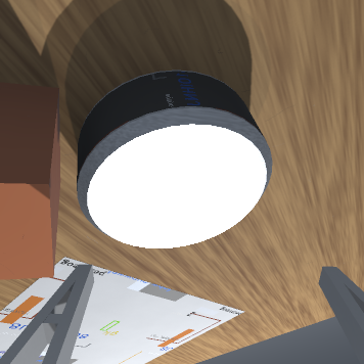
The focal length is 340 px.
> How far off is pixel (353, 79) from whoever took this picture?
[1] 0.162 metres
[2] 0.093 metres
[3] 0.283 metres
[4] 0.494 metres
[1] 0.162 metres
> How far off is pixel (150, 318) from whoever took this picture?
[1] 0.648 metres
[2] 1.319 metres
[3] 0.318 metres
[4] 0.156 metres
[3] 0.318 metres
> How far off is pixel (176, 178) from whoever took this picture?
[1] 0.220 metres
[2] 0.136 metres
[2] 0.136 metres
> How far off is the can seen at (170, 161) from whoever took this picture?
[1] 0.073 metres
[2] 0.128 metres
[2] 0.128 metres
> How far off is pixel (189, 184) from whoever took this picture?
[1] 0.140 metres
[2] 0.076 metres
[1] 0.140 metres
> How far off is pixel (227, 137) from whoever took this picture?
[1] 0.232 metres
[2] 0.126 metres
[2] 0.126 metres
